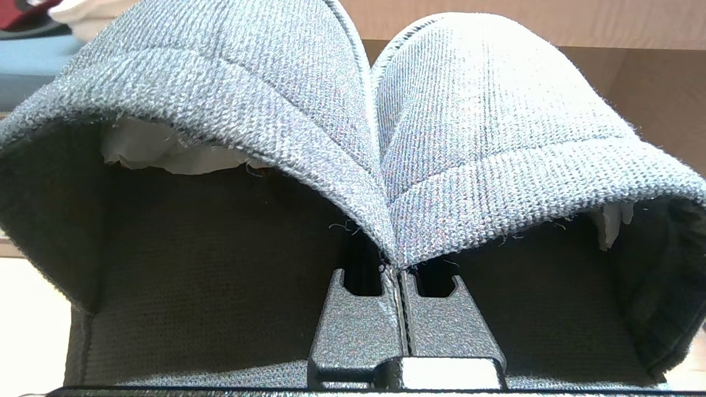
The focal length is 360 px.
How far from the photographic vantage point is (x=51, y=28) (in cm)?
86.4

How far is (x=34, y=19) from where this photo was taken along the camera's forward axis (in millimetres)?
880
